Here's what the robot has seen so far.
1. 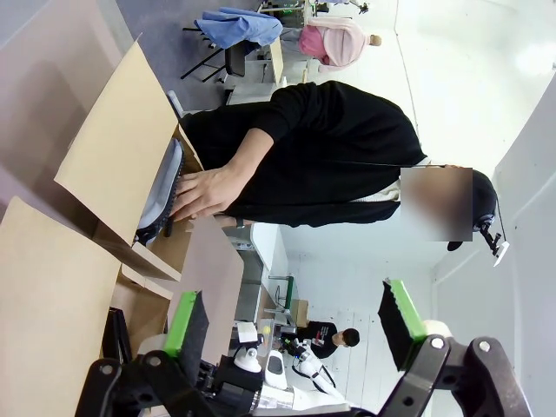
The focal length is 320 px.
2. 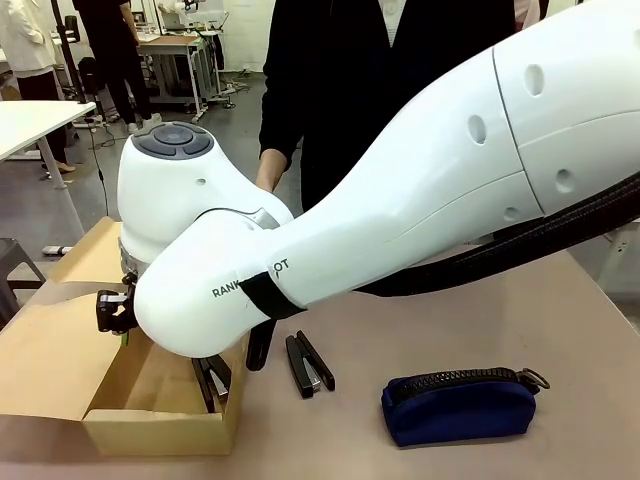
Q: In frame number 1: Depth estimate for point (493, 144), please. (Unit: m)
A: 2.60 m
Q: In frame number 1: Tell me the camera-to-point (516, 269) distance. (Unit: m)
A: 2.07 m
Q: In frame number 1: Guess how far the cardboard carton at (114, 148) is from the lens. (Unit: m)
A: 0.36 m
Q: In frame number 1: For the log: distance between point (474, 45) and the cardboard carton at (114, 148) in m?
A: 3.94 m
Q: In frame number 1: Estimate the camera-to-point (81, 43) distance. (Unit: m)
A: 0.36 m
